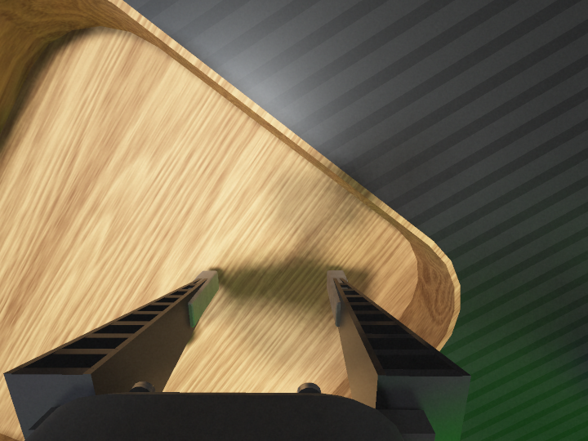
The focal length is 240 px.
> Guess how far the tray at pixel (179, 204) is from the lens. (Unit: millimetres)
roughly 132 mm
> Which is nearest the camera out of the surface at (575, 18) and the surface at (75, 354)?
the surface at (75, 354)
> Need depth of the surface at (342, 248) from the camera. (Unit: millimetres)
roughly 143 mm
> Which one is more distant from the lens: the surface at (135, 266) or the surface at (50, 0)?
the surface at (135, 266)
> Let me know the depth of the surface at (587, 111). (Unit: millimetres)
roughly 136 mm
> Tell me the distance from the camera to the surface at (570, 90). (Unit: millimetres)
roughly 133 mm
